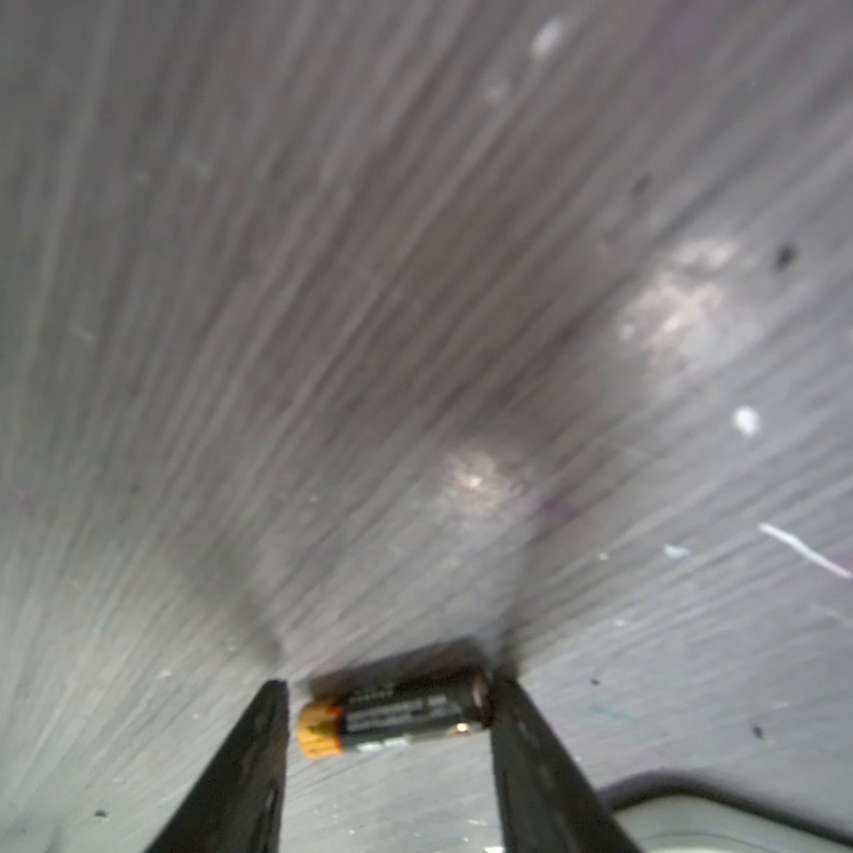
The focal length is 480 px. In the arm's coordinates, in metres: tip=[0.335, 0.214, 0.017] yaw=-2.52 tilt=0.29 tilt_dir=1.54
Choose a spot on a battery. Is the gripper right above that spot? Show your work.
Battery: at (390, 713)
Where the gripper would land: (386, 705)
Gap right in the image ≈ 0.001 m
Gap up in the image ≈ -0.001 m
Image right, in the arm's axes = (cos(yaw), sin(yaw)) = (cos(-2.52), sin(-2.52)) = (-0.813, -0.582)
Image up, in the arm's axes = (-sin(yaw), cos(yaw)) = (0.582, -0.813)
Move = gap right · image right + gap up · image up = 0.001 · (-0.813, -0.582) + (-0.001) · (0.582, -0.813) = (-0.001, 0.000) m
New position = tip + move = (0.335, 0.214) + (-0.001, 0.000) = (0.334, 0.214) m
Length of the move = √((-0.001)² + 0.000²) = 0.001 m
Lined up (within 0.02 m)? 0.001 < 0.02, so yes
